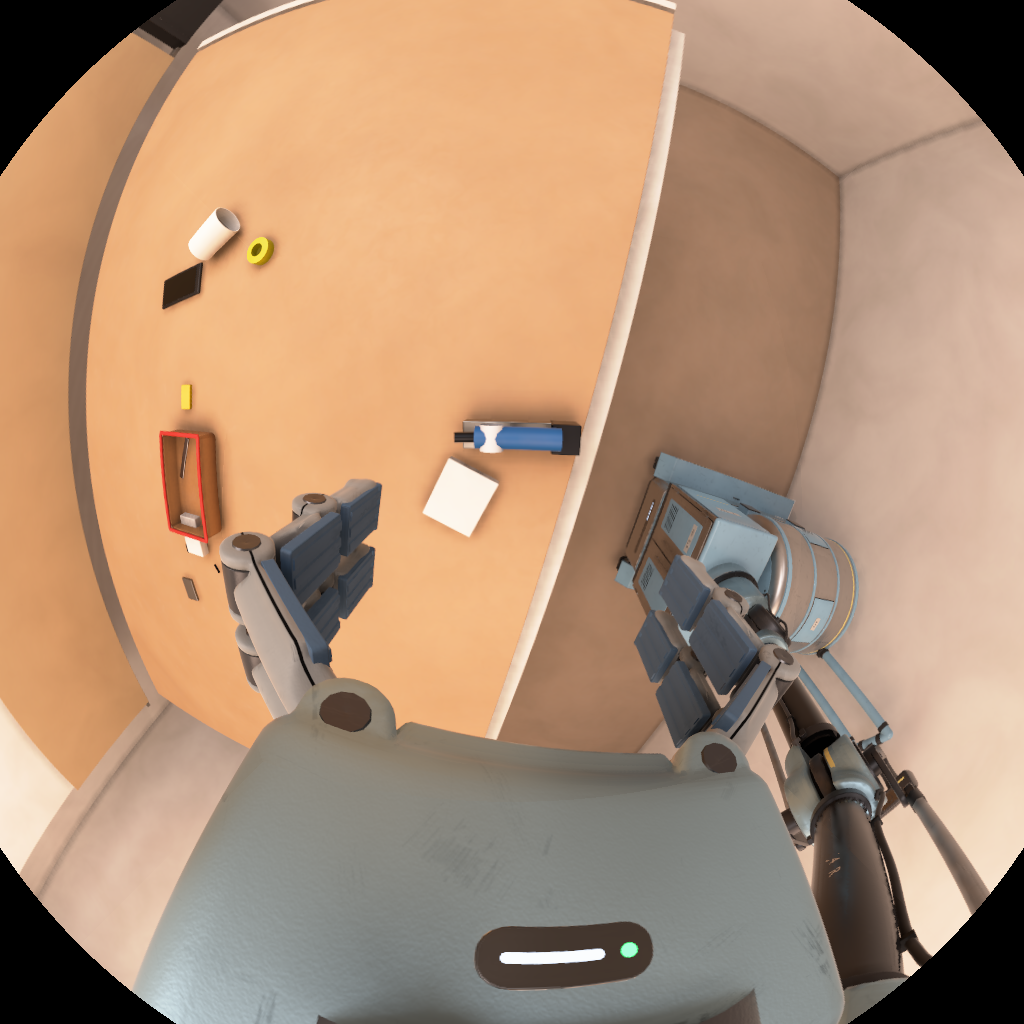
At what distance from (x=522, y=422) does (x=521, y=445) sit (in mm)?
42

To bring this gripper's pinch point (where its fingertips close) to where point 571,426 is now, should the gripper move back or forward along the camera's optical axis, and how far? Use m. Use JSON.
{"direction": "forward", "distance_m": 0.311}

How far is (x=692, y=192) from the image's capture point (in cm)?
96.3

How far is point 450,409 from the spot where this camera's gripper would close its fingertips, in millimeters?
404

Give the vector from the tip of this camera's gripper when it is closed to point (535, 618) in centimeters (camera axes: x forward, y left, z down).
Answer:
(53.1, -4.1, 17.7)

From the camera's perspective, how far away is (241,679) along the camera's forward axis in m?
0.744

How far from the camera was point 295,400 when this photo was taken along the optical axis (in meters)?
0.499

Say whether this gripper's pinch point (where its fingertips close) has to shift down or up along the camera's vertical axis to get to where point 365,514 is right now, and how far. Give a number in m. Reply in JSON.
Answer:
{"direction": "up", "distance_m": 0.024}

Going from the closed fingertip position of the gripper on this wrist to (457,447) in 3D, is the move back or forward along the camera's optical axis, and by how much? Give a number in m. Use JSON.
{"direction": "forward", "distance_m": 0.375}

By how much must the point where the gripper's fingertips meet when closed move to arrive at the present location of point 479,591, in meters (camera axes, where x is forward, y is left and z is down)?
(0.456, 0.057, 0.108)

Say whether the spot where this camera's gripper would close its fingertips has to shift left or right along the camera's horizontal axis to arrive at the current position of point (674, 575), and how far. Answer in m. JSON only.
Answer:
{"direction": "right", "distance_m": 0.063}

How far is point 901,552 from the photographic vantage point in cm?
71.2

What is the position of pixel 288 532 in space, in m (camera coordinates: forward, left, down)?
(0.086, 0.060, 0.005)

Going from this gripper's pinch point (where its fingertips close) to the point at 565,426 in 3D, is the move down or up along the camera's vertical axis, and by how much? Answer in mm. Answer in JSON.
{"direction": "up", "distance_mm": 133}

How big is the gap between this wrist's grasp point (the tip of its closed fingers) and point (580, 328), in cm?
42.6

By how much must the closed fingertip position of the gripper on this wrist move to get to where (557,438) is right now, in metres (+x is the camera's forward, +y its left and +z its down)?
(0.303, -0.053, -0.116)

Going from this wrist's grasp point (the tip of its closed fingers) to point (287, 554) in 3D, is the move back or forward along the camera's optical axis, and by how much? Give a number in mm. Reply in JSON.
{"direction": "back", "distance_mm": 69}

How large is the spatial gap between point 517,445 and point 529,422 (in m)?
0.045

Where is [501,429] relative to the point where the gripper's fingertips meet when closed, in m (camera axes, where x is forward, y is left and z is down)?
(0.306, 0.016, -0.127)

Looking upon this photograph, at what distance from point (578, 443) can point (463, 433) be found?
14.8 centimetres
